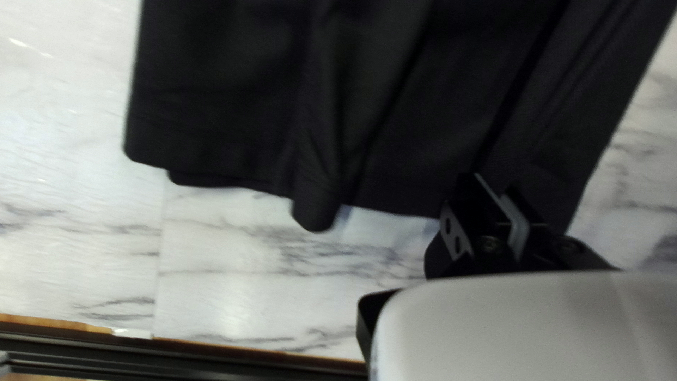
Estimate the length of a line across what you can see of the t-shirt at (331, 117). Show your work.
Physical span: about 23.8 cm
Opposite edges: (126, 117), (620, 117)
Apparent span = 620 - 126 = 494 px
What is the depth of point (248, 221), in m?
0.207
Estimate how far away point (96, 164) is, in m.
0.182
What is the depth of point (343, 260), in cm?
22.7
